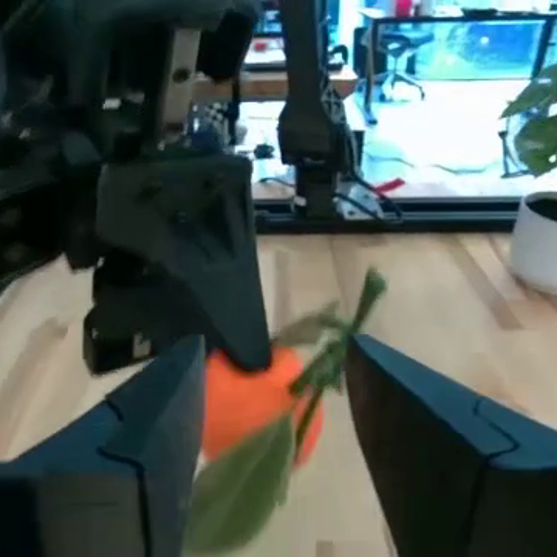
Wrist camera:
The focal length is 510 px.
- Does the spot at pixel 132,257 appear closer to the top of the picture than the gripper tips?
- Yes.
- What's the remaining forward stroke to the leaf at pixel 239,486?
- 13 millimeters.
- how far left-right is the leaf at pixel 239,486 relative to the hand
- Left 11 millimeters.
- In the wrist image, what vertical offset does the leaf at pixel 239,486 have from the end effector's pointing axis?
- Down 47 millimeters.
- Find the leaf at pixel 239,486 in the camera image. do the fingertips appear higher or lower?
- Higher.
